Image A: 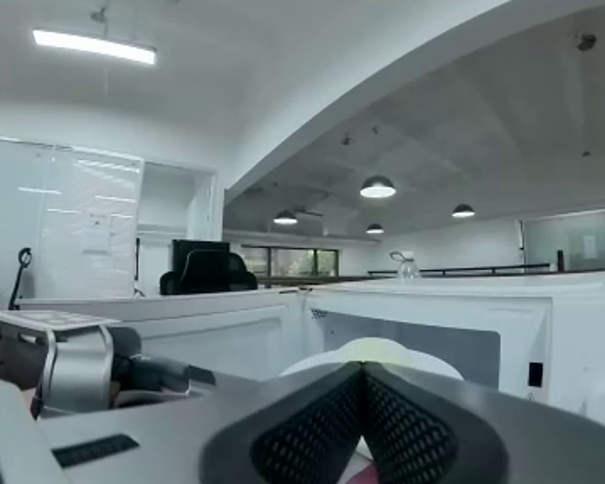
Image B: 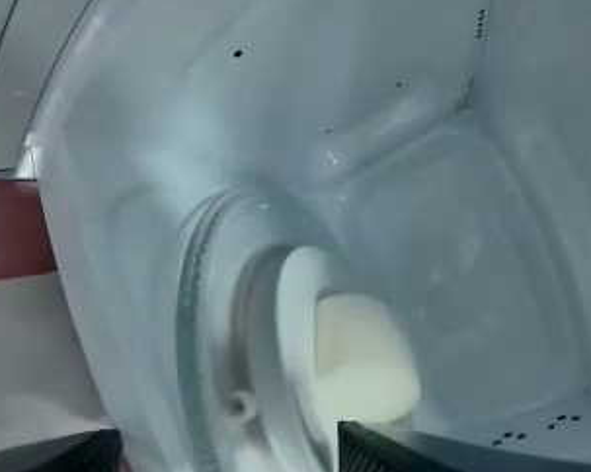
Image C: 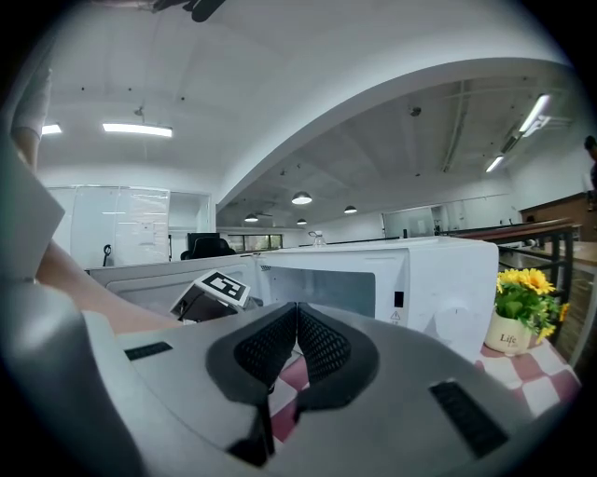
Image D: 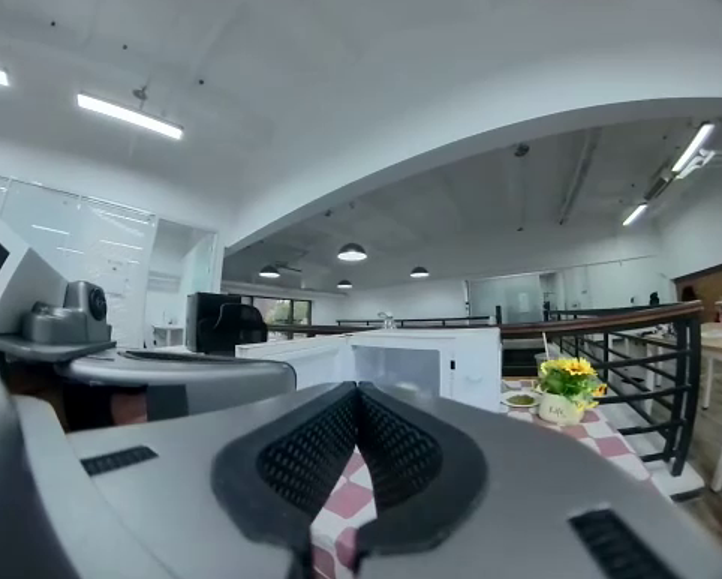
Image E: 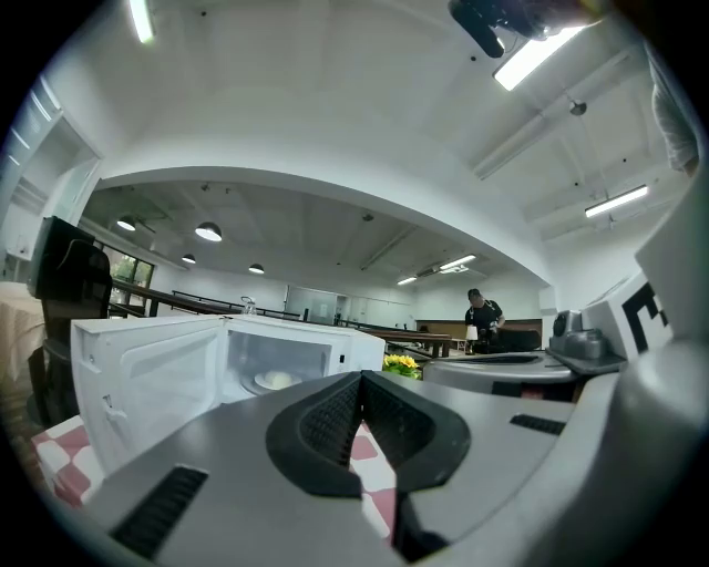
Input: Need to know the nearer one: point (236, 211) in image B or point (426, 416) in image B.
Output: Point (236, 211) in image B, it seems.
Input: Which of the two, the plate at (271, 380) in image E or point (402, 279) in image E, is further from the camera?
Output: Point (402, 279) in image E sits farther back.
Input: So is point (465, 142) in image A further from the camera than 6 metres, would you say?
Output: No
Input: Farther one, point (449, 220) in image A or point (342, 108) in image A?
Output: Point (449, 220) in image A is the more distant one.
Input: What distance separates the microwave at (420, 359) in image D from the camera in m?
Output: It's 0.81 metres away.
